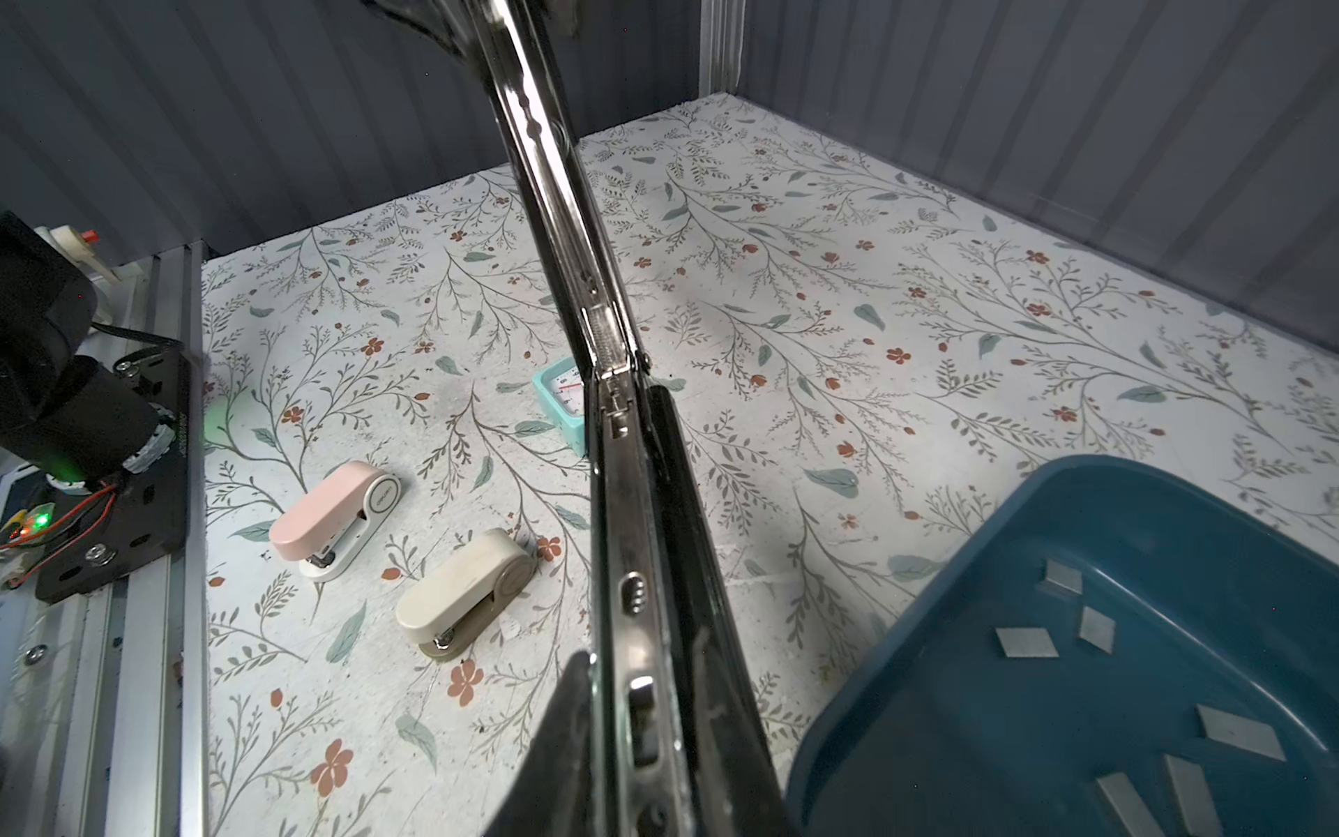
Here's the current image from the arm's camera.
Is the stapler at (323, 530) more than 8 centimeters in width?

no

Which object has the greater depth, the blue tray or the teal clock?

teal clock

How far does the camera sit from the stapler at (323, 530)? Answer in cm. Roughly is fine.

26

